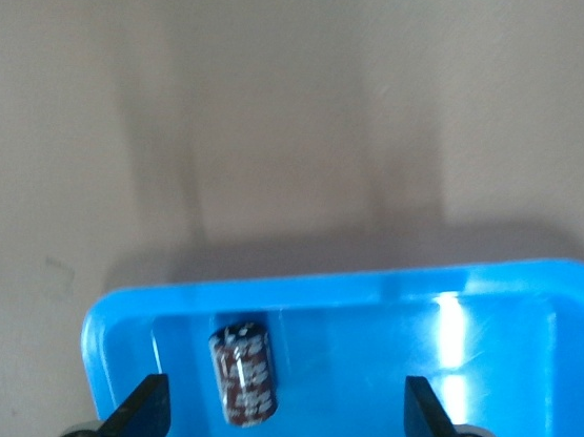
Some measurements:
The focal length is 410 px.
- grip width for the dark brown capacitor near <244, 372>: 2.8 centimetres
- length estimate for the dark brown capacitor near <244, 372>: 5.3 centimetres
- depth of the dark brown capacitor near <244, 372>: 20.4 centimetres
